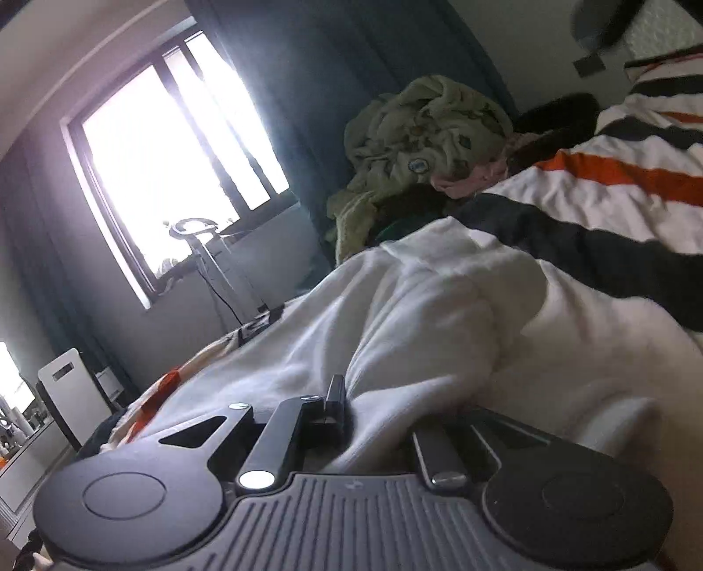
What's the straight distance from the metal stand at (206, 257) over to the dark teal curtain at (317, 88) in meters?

0.98 m

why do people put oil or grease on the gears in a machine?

it cuts friction so the gears turn smoothly and wear out more slowly.

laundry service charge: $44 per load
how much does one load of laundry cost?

$44

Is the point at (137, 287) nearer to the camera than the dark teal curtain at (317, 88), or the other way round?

the dark teal curtain at (317, 88)

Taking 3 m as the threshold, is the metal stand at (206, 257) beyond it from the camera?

no

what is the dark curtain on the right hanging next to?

it's hanging next to the bright window.

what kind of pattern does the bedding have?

it has wide stripes in white, black and orange.

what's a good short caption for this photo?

gripper handling white fabric in a bedroom

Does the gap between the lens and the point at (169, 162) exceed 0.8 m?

yes

